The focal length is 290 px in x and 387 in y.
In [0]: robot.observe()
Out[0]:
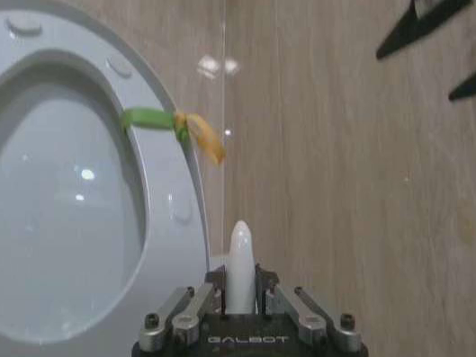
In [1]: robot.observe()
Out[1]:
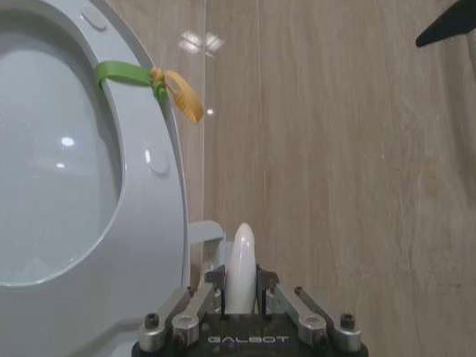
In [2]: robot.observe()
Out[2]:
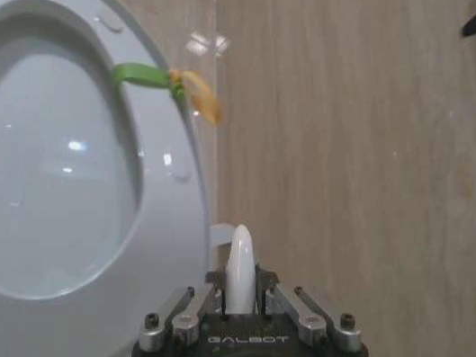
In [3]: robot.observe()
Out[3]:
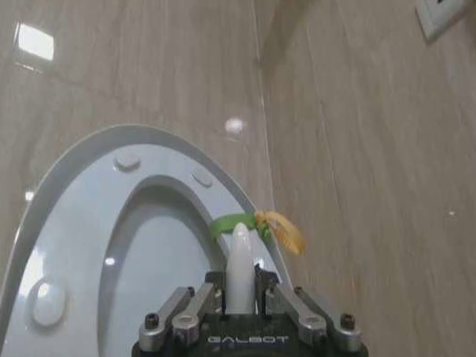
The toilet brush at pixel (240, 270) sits 7 inches from the camera.
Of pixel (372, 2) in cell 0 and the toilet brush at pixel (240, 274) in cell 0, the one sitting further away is pixel (372, 2) in cell 0.
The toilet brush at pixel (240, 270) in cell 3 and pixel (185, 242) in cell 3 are 13 inches apart.
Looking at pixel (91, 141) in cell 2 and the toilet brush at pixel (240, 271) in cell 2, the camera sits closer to the toilet brush at pixel (240, 271) in cell 2.
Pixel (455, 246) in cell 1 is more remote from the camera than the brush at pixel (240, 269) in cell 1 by 9 inches.
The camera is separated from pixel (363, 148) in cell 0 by 23 inches.
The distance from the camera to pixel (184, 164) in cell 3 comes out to 21 inches.
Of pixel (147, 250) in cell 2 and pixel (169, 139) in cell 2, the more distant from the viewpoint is pixel (169, 139) in cell 2.
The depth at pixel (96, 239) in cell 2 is 14 inches.
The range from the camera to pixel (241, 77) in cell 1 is 34 inches.
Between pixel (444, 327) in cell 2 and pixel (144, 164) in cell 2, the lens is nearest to pixel (144, 164) in cell 2.
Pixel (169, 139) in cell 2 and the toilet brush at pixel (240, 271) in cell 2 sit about 10 inches from each other.
